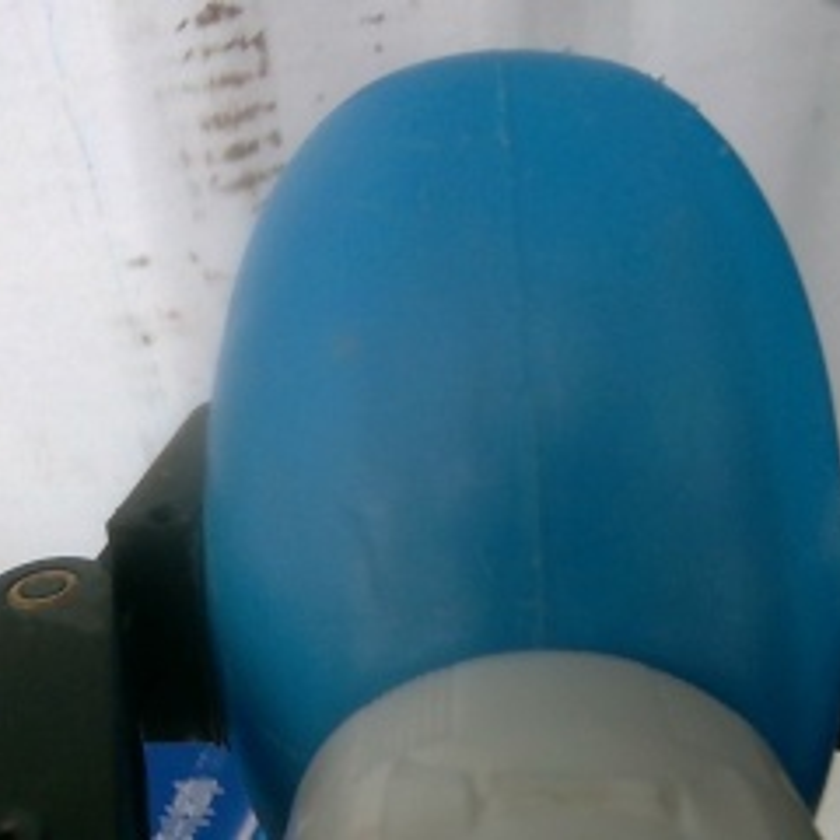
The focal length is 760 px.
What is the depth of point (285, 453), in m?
0.071
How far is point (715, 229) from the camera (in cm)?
7.3
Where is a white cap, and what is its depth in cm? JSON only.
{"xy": [540, 743], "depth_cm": 5.3}
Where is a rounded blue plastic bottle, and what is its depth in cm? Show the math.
Position in the image: (523, 460)
Endpoints: (211, 452), (830, 416)
Apparent size = sqrt((830 - 211)^2 + (452 - 416)^2) = 620 px
Actual size ≈ 6.0 cm
Distance = focal length * actual size / apparent size = 760 * 6.0 / 620 = 7.4 cm
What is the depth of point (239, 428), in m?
0.074
